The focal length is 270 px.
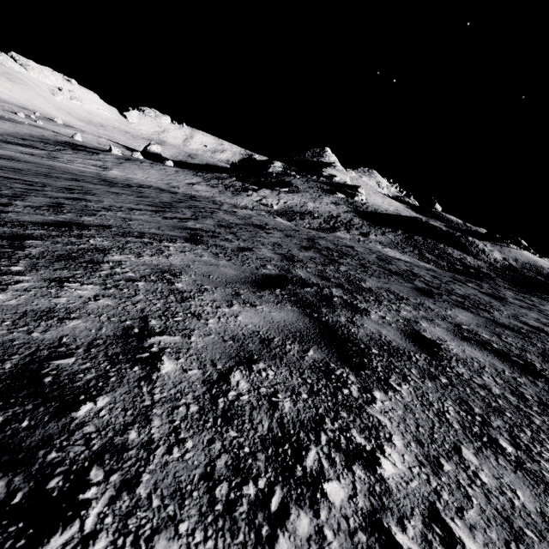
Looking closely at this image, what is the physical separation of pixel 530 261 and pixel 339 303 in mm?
37973

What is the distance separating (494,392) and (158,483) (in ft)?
7.91

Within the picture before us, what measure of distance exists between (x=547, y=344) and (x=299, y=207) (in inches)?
1211

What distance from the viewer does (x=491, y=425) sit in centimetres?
164

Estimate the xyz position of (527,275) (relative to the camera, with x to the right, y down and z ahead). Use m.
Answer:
(22.39, 0.11, 24.25)

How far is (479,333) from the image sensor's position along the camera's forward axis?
148 inches

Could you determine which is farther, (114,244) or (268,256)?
(268,256)

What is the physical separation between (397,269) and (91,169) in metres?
25.0

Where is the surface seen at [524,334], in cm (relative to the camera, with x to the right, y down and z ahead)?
(399, 96, 438)

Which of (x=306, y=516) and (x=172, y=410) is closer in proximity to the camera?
(x=306, y=516)

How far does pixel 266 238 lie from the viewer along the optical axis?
930 centimetres

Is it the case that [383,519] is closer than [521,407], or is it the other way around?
[383,519]

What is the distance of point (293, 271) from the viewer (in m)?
4.92

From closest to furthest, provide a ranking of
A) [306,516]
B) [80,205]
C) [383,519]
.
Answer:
[306,516] → [383,519] → [80,205]

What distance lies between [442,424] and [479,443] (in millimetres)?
178

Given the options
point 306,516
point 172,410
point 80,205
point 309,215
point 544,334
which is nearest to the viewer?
point 306,516

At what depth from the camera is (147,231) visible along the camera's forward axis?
5.40m

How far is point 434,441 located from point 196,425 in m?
1.14

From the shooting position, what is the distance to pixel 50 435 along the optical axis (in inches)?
32.8

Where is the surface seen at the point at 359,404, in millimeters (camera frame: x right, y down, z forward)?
(456, 695, 1468)

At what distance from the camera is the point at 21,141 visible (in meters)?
26.2

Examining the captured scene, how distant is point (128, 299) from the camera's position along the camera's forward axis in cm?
193

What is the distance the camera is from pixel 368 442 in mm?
1200
